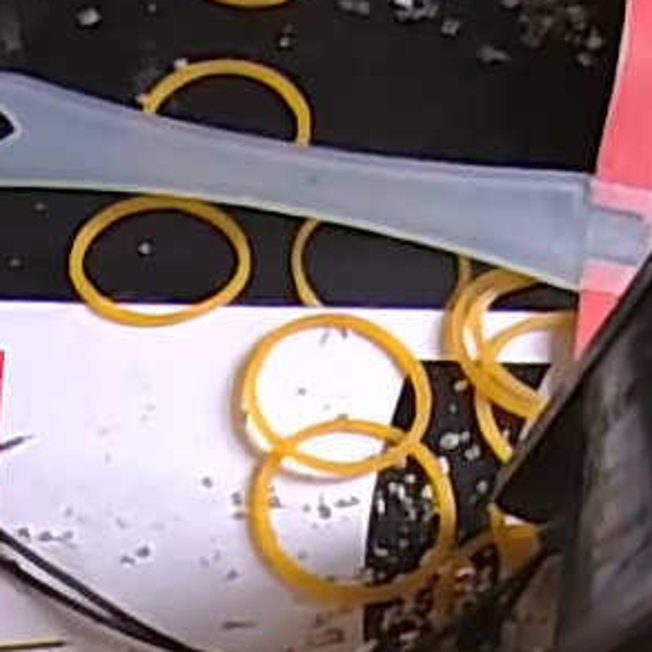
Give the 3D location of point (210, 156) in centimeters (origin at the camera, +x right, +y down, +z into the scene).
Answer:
(-2.0, -2.9, 22.5)

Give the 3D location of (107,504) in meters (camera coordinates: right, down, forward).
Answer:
(-0.034, 0.028, 0.198)

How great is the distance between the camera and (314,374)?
212 millimetres

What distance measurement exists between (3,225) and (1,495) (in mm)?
53

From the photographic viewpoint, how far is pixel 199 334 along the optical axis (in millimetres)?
214

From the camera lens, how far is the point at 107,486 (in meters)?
0.200

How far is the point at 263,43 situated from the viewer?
0.253 m

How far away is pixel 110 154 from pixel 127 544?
6.9 centimetres

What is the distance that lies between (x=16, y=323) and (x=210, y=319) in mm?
32

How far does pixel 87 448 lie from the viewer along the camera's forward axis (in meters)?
0.202

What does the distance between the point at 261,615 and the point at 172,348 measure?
4.7 cm

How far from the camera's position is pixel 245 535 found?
0.646 ft

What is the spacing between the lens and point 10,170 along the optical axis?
0.728ft

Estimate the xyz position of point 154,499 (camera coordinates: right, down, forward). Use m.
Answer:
(-0.027, 0.027, 0.199)

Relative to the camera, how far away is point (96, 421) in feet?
0.671

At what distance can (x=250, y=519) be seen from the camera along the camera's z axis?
0.648 ft

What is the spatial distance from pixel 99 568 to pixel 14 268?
0.059 meters
